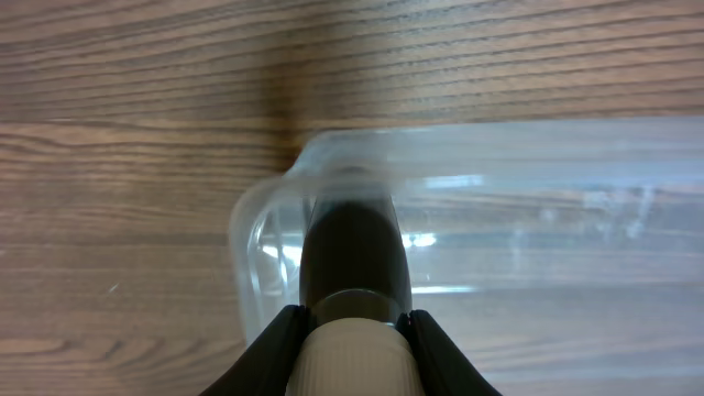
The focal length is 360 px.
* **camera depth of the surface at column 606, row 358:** 27.1 cm.
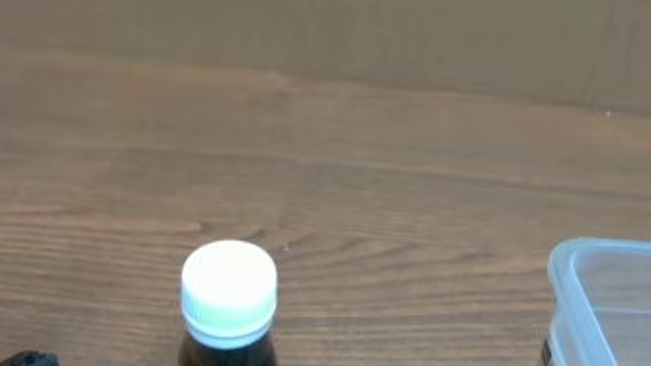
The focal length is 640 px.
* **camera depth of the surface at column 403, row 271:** 37.8 cm.
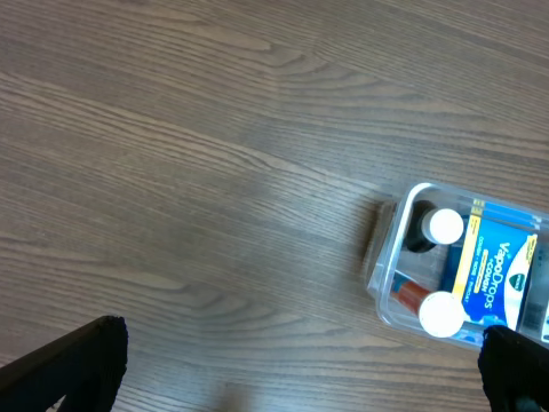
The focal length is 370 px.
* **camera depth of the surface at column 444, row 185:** 31.4 cm.
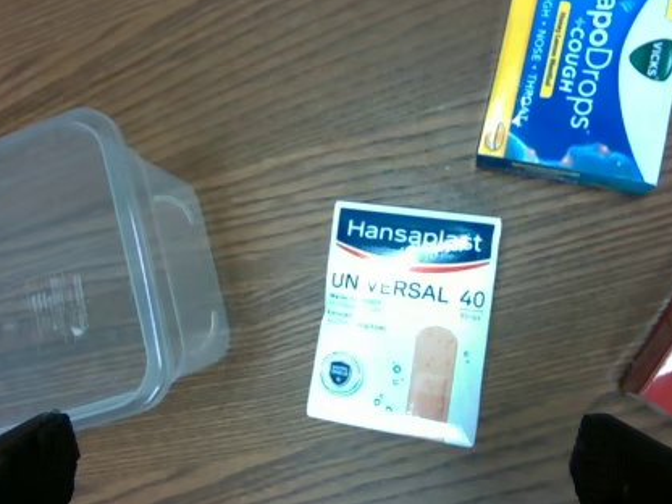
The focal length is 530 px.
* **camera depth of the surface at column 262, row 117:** 31.2 cm.
